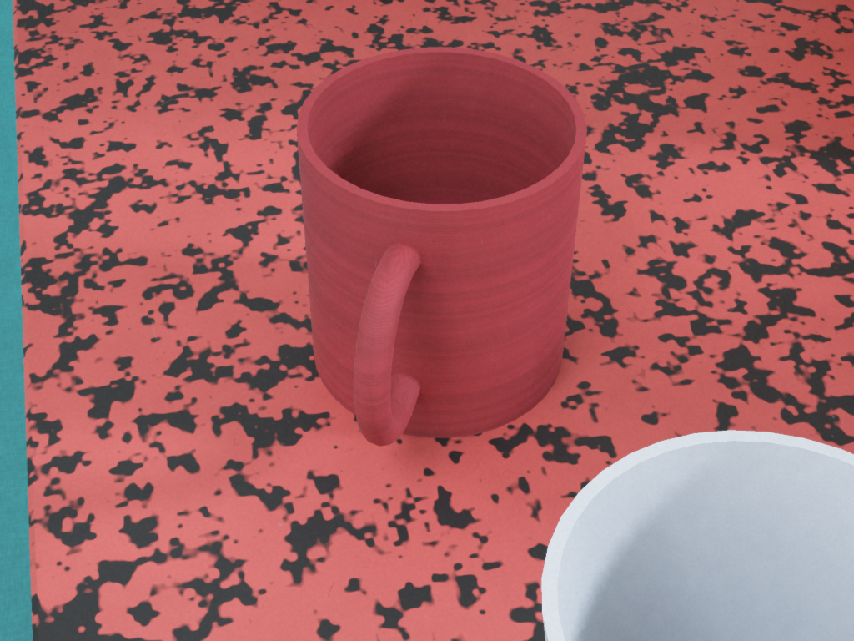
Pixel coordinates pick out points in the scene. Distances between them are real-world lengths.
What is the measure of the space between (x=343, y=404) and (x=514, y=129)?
103 mm

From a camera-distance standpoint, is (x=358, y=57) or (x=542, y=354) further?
(x=358, y=57)

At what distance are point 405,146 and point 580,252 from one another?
8.5 centimetres

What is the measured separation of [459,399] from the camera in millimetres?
387

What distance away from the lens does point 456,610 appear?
0.351 m

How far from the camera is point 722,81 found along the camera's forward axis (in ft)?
1.809

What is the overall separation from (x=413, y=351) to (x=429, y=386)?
15 millimetres

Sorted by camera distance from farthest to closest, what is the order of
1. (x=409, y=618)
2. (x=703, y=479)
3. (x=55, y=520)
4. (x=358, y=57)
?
(x=358, y=57) → (x=55, y=520) → (x=409, y=618) → (x=703, y=479)

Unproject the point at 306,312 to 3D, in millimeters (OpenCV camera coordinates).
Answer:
(-42, -3, 441)

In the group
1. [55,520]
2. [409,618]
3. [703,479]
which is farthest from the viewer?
[55,520]

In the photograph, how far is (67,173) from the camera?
50.0cm

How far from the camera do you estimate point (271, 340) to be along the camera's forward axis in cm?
43.0

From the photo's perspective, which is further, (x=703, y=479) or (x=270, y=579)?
(x=270, y=579)

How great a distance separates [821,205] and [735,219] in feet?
0.115

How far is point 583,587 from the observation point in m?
0.267

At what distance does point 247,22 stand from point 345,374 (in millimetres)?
252

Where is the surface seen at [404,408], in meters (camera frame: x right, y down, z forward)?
(-0.007, 0.026, 0.373)

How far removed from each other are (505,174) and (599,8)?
0.210 metres

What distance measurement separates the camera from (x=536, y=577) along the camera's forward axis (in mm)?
360

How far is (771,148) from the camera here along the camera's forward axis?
51.4cm

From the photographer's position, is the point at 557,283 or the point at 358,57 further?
the point at 358,57

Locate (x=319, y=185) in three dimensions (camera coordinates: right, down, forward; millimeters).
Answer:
(-30, -37, 354)

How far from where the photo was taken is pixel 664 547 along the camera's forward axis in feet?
0.928
